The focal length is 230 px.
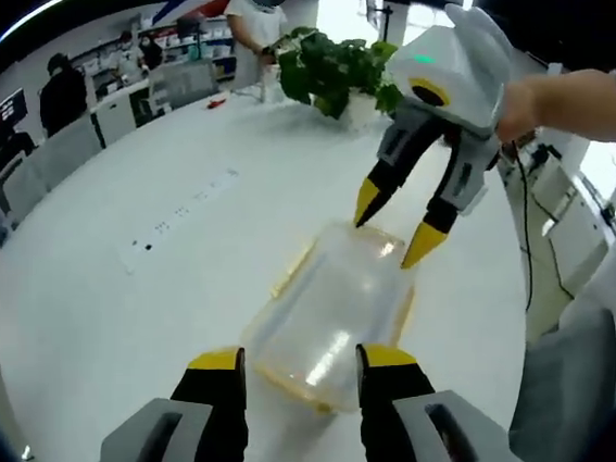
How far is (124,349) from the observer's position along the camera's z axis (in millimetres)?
178

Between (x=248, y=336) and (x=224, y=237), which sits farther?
(x=224, y=237)

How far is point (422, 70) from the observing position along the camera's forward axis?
9.1cm

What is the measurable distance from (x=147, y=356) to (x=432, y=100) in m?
0.343

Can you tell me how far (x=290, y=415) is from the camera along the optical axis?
0.164 metres

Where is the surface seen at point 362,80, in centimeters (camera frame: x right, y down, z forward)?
(13.9, -38.1, 48.5)

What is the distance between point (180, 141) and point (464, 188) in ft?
2.040

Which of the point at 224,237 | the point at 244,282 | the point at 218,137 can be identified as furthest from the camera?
the point at 218,137

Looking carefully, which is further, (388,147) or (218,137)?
(218,137)

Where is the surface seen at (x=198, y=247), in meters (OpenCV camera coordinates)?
(-0.150, 0.021, 0.290)

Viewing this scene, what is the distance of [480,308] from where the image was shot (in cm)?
24.9

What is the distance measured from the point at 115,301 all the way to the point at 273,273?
0.737 ft

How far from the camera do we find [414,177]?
0.452 metres

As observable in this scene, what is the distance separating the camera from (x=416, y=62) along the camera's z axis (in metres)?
0.089

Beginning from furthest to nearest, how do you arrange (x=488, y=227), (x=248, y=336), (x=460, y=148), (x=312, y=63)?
(x=312, y=63), (x=488, y=227), (x=248, y=336), (x=460, y=148)

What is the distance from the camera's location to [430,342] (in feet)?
0.721

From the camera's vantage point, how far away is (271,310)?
23.9 centimetres

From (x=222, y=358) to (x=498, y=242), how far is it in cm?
49.2

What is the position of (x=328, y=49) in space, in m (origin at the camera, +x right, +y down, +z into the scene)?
(0.053, -0.439, 0.428)

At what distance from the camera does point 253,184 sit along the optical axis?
1.282 feet

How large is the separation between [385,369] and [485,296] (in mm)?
306

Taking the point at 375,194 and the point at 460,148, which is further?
the point at 375,194

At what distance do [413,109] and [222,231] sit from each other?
280 mm
